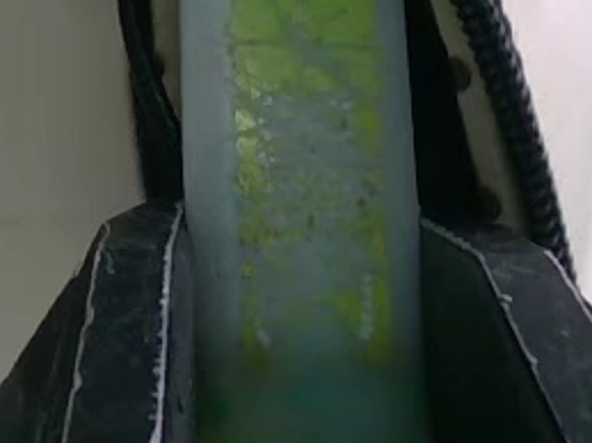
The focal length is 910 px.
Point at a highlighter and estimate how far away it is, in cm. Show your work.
Position in the image: (296, 110)
Opposite edges: (188, 222), (416, 213)
Size in the image = √((416 - 188)² + (222 - 213)²) = 228 px
Physical size ≈ 2.2 cm
Distance = focal length × physical size / size in the image = 910 × 2.2 / 228 = 8.8 cm
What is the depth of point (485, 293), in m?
0.076
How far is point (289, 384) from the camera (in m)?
0.084
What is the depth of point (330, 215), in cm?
8.8
